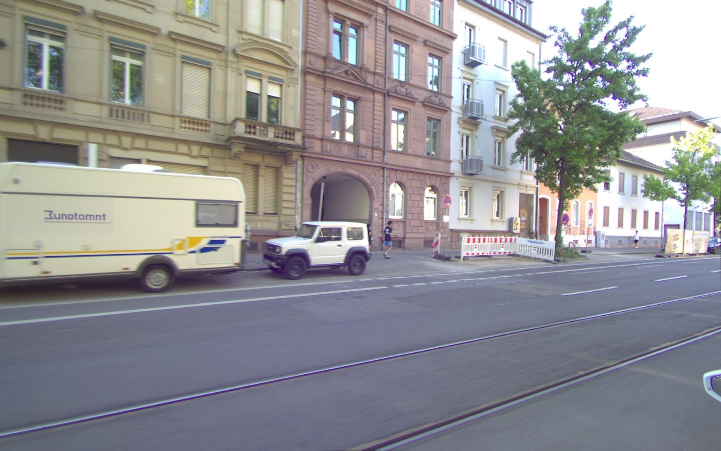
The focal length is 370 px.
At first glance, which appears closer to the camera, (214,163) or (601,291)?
(601,291)

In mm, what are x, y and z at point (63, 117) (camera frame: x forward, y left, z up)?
(12479, 10119, 3589)

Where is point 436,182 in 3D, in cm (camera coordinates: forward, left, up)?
(2238, -445, 263)

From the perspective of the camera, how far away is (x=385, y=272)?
515 inches

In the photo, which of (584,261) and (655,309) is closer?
(655,309)

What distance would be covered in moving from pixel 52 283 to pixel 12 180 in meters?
2.35

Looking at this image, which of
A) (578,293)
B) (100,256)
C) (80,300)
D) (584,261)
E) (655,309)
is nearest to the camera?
(655,309)

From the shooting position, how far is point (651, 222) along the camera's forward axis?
40120 mm

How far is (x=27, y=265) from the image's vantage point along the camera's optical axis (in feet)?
24.8

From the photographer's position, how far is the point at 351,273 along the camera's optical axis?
1237 cm

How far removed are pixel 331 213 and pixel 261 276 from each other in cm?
1263

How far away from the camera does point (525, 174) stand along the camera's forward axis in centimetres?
2720

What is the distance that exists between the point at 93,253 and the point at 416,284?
7.76m

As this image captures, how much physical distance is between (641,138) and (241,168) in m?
51.7

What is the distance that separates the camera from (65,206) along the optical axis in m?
7.86

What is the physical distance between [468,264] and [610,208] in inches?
1049

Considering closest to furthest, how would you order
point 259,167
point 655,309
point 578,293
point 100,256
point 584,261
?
point 655,309 < point 100,256 < point 578,293 < point 259,167 < point 584,261

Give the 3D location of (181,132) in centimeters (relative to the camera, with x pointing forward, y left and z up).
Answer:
(1461, 716, 364)

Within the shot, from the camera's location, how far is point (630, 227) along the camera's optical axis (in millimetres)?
37179

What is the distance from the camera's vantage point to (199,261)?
9.26 meters

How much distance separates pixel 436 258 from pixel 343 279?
24.0 feet

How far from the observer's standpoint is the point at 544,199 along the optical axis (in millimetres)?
28977

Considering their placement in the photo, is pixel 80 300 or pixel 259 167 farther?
pixel 259 167
